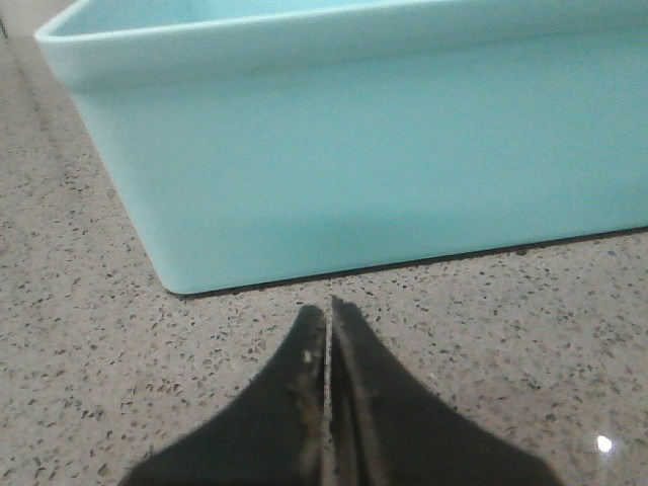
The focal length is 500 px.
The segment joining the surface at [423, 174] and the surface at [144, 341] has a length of 4.6 inches.
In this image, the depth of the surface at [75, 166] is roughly 11.9 inches.
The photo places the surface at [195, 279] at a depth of 7.4 inches.
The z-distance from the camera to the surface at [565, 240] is 8.4 inches.
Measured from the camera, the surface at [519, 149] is 6.8 inches away.
